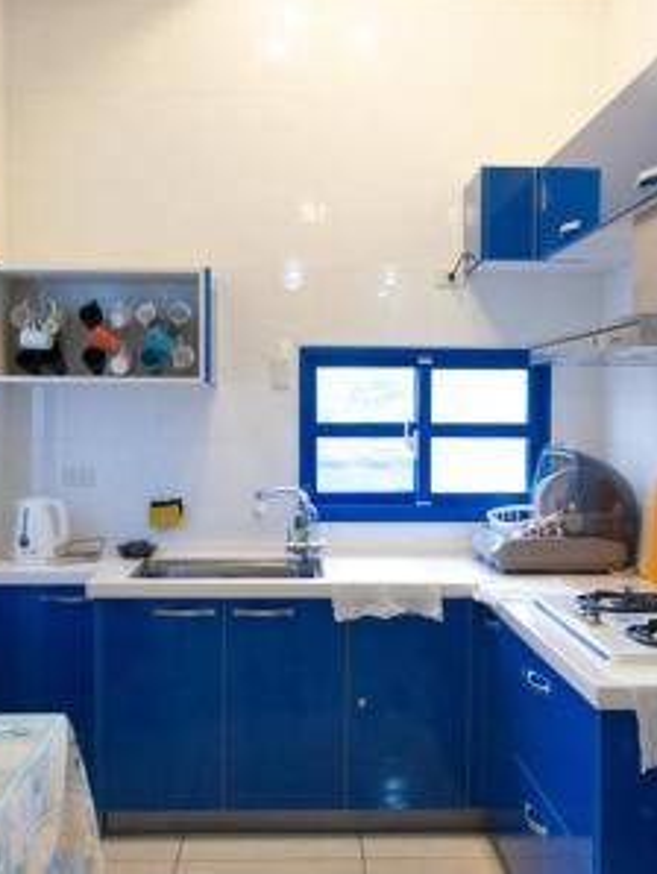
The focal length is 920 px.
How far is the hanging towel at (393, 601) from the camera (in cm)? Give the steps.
Edge pixels: (330, 602), (443, 602)
Physical size ≈ 35.8 cm
Size in the image = 443 - 330 = 113 px
Depth = focal length * physical size / size in the image = 920 * 35.8 / 113 = 291.5 cm
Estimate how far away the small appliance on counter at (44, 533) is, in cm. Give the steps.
Edge pixels: (41, 496), (41, 563)
Physical size ≈ 23.2 cm
Size in the image = 563 - 496 = 67 px
Depth = focal length * physical size / size in the image = 920 * 23.2 / 67 = 318.6 cm
